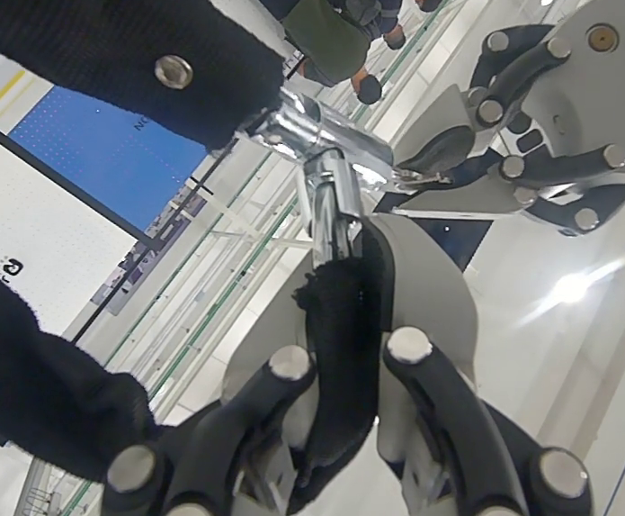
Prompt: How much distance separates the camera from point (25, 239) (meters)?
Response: Close to 2.531 m.

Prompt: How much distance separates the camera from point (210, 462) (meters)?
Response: Close to 0.069 m.

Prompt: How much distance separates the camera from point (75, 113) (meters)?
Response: Close to 2.609 m.

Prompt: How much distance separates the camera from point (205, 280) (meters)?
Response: Close to 5.219 m.

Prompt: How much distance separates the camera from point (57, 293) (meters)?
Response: Close to 2.579 m.

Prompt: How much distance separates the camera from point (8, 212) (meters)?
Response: Close to 2.505 m.

